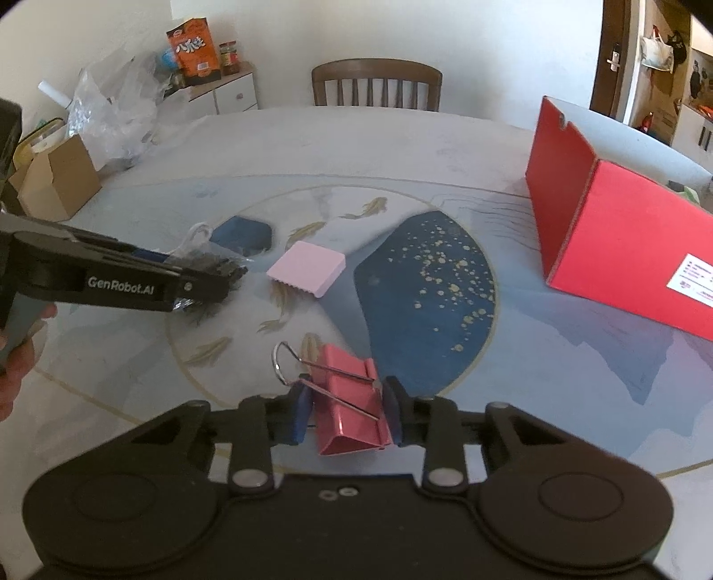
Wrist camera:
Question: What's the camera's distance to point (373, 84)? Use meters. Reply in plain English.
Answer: 1.002 m, roughly.

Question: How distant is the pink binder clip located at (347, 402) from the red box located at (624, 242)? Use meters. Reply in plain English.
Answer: Straight line: 0.206 m.

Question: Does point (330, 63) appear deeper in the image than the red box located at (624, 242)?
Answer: Yes.

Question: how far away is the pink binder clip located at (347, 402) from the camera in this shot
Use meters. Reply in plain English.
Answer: I'd estimate 0.133 m.

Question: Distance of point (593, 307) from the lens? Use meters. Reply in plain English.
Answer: About 0.206 m from the camera.

